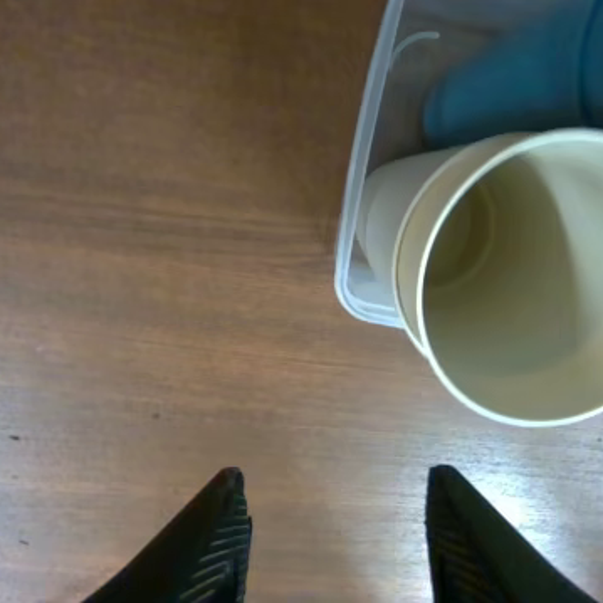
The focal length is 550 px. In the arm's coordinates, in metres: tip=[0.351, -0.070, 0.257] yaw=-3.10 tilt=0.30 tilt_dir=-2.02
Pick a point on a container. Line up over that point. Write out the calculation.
Container: at (435, 31)
Where the gripper would land: (282, 275)
Offset right in the image: about 0.096 m
Offset up in the image: about 0.151 m
Image right, in the arm's axes = (cos(yaw), sin(yaw)) = (cos(-3.10), sin(-3.10)) = (-0.999, -0.042)
Image up, in the arm's axes = (-sin(yaw), cos(yaw)) = (0.042, -0.999)
Move = offset right * image right + offset up * image up = 0.096 * (-0.999, -0.042) + 0.151 * (0.042, -0.999) = (-0.090, -0.155) m
Goal = tip + move = (0.351, -0.070) + (-0.090, -0.155) = (0.261, -0.225) m
Distance to move = sqrt((-0.090)^2 + (-0.155)^2) = 0.179 m
Already lined up (within 0.02 m)? 0.179 >= 0.02, so no
